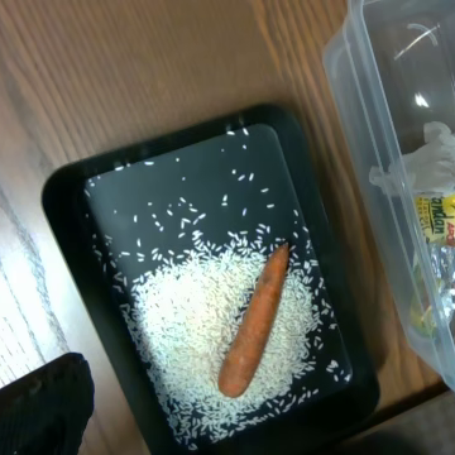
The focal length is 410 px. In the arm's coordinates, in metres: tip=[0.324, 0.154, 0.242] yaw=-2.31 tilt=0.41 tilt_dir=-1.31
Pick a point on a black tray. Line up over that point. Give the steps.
Black tray: pixel (106, 188)
Going straight down, the gripper lands at: (211, 235)
Gap right in the picture ≈ -0.080 m
Gap up in the picture ≈ 0.037 m
Picture right, in the arm's axes = (cos(yaw), sin(yaw)) = (cos(-2.31), sin(-2.31)) = (-0.674, -0.739)
Picture up, in the arm's axes = (-sin(yaw), cos(yaw)) = (0.739, -0.674)
Move = gap right × picture right + gap up × picture up = -0.080 × (-0.674, -0.739) + 0.037 × (0.739, -0.674) = (0.081, 0.034) m
Goal = tip + move = (0.324, 0.154) + (0.081, 0.034) = (0.405, 0.188) m
Distance to move = √(0.081² + 0.034²) = 0.088 m
Lined up before the move (within 0.02 m)? 0.088 ≥ 0.02, so no
